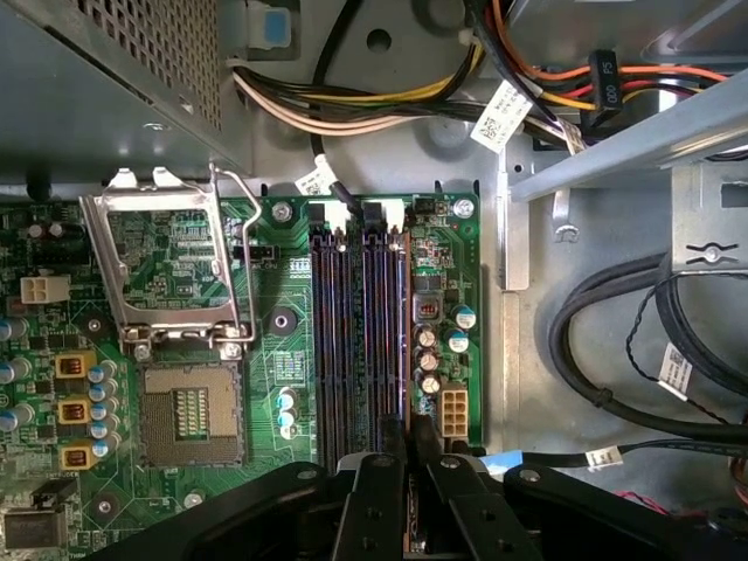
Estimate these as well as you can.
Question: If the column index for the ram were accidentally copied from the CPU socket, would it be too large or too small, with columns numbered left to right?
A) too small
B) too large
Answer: A)

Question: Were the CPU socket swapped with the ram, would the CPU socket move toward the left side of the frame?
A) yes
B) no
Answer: B)

